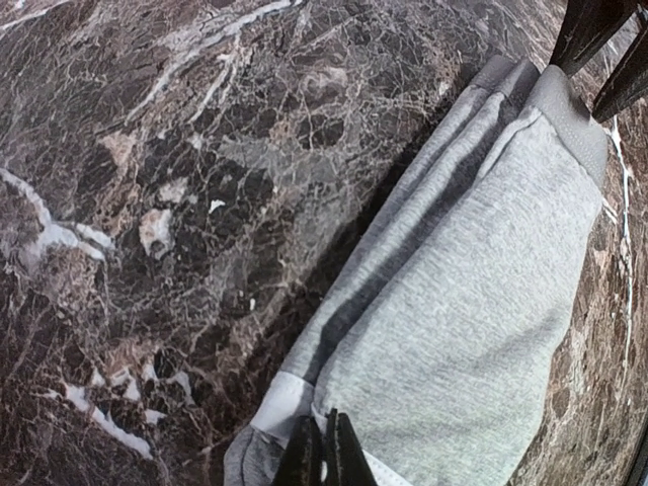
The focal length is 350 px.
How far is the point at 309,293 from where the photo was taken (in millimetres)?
117

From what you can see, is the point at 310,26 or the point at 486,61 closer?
the point at 310,26

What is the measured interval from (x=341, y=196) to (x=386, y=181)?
0.019 metres

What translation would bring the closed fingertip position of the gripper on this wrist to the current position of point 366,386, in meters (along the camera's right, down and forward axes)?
(0.012, -0.013, 0.003)

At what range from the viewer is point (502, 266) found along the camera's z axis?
0.107 metres

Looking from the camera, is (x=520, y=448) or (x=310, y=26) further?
(x=310, y=26)

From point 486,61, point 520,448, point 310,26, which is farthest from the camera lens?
point 486,61

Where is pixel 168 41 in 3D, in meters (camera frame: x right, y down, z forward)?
(-0.062, -0.085, 0.120)

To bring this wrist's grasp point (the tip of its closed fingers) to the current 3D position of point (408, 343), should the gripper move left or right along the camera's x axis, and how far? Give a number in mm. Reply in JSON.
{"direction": "right", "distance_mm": 25}

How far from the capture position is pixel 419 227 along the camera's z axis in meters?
0.110

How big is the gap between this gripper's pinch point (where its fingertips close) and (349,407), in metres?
0.010

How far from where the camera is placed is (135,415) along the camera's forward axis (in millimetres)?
98

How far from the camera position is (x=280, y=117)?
4.89 inches

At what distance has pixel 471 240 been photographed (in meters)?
0.105

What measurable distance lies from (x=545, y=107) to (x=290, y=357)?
0.141m

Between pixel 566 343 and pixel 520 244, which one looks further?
pixel 566 343

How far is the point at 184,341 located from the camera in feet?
0.347

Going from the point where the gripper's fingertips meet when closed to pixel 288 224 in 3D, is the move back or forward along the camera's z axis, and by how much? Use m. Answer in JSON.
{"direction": "forward", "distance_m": 0.026}

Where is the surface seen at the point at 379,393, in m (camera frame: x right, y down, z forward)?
(0.019, 0.044, 0.095)

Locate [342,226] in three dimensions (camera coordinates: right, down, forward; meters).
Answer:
(0.010, -0.006, 0.123)

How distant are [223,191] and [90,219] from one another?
49 millimetres

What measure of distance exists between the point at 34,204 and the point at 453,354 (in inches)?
6.15

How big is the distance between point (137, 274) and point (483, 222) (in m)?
0.117

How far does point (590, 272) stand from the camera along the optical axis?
150mm

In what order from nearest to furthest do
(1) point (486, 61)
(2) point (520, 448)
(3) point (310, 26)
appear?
(2) point (520, 448) → (3) point (310, 26) → (1) point (486, 61)

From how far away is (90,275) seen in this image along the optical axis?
0.102 meters

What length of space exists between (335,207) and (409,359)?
5.8 centimetres
